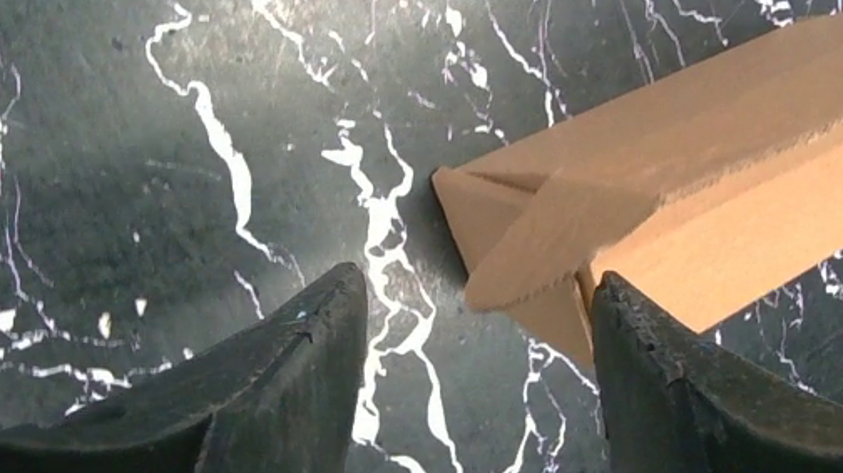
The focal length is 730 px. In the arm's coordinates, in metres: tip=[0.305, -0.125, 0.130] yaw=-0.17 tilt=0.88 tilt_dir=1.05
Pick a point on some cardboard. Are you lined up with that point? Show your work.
Cardboard: at (738, 223)
Spot straight below the gripper: (353, 216)
Error right in the image ≈ 0.082 m
Error up in the image ≈ 0.006 m
Image right, in the arm's axes = (cos(yaw), sin(yaw)) = (cos(-0.17), sin(-0.17)) = (0.986, -0.169)
Image up, in the arm's axes = (-sin(yaw), cos(yaw)) = (0.169, 0.986)
Move = error right × image right + error up × image up = 0.082 × (0.986, -0.169) + 0.006 × (0.169, 0.986) = (0.082, -0.008) m
Goal = tip + move = (0.305, -0.125) + (0.082, -0.008) = (0.387, -0.133) m
Distance to move = √(0.082² + (-0.008)²) = 0.082 m
Lined up (within 0.02 m)? 0.082 ≥ 0.02, so no
